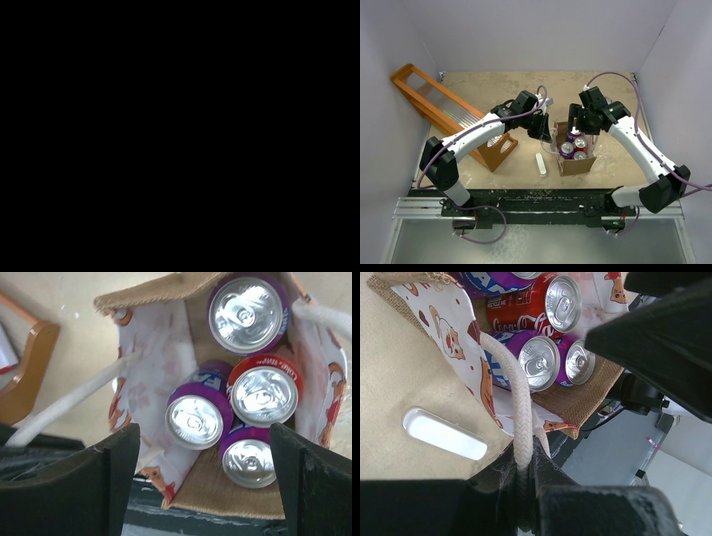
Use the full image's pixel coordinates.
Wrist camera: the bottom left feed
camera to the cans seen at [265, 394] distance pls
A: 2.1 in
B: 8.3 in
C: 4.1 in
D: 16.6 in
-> B
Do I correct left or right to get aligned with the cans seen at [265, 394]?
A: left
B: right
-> B
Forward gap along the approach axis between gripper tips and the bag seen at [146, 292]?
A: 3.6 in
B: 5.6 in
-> A
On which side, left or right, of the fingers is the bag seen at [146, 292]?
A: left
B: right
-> A
